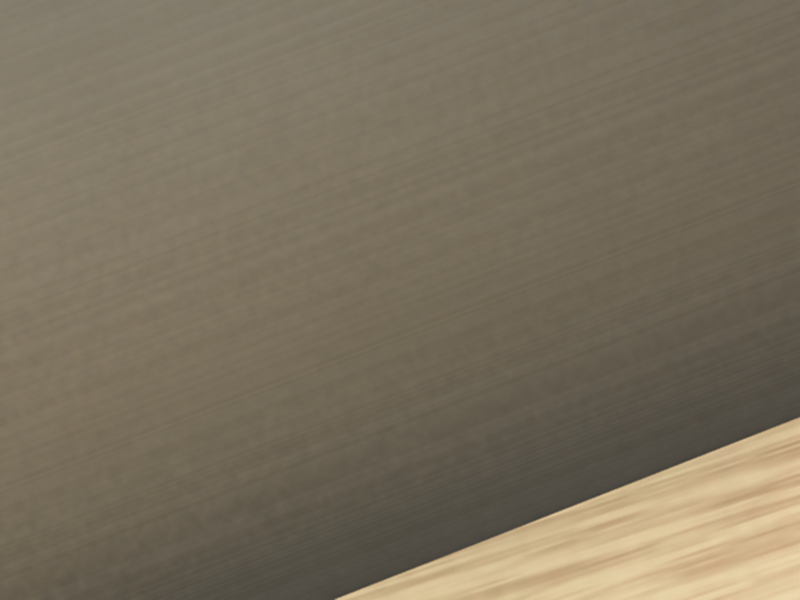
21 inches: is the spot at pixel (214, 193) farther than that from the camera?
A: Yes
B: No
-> B
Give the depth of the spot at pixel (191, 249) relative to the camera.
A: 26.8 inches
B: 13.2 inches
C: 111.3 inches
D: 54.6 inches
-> B
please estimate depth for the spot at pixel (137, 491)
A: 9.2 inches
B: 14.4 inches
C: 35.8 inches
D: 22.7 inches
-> B
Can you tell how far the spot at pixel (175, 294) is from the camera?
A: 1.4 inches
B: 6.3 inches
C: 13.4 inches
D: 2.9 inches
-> C
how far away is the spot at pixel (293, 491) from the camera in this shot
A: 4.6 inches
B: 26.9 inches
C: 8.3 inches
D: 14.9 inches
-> D
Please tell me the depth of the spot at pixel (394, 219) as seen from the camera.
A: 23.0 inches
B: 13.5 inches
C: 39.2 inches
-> B
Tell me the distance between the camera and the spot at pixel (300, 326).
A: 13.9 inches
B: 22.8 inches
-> A
